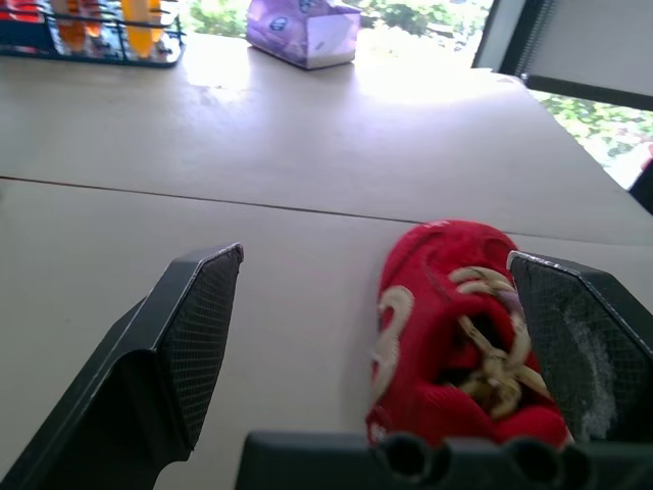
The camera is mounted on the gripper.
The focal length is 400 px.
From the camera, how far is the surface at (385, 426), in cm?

14.4 centimetres

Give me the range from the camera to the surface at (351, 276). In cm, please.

21.7 centimetres

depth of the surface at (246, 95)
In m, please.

0.426 metres

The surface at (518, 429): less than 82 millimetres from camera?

No

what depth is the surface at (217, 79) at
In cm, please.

45.7 centimetres

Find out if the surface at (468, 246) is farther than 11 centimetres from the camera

Yes

